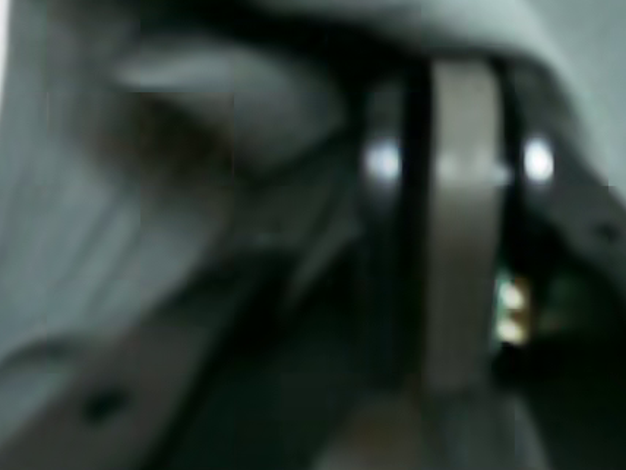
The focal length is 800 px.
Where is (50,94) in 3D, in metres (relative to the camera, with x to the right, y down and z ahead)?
(-0.043, -0.024, 0.139)

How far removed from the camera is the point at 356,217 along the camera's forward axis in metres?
0.094

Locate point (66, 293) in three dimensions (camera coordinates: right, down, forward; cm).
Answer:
(-4.1, 0.9, 14.5)

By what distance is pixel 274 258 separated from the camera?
0.085m

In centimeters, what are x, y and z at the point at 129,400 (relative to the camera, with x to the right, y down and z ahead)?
(-1.4, 1.3, 6.8)

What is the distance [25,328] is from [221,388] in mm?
87

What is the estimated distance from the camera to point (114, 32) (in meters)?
0.132

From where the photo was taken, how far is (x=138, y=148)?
139 millimetres

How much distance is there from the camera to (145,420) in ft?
0.216

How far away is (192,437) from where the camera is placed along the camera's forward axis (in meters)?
0.067

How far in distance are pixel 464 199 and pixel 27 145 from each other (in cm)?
8.2

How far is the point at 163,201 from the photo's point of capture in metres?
0.141

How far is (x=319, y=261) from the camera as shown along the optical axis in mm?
87

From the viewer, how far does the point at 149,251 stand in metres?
0.142
